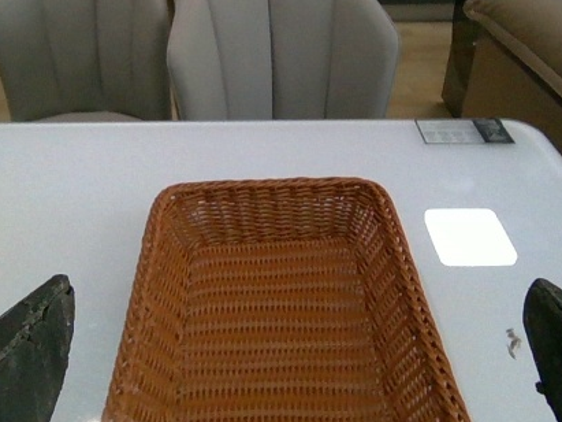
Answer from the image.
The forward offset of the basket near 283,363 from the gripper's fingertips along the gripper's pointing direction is 0.24 m.
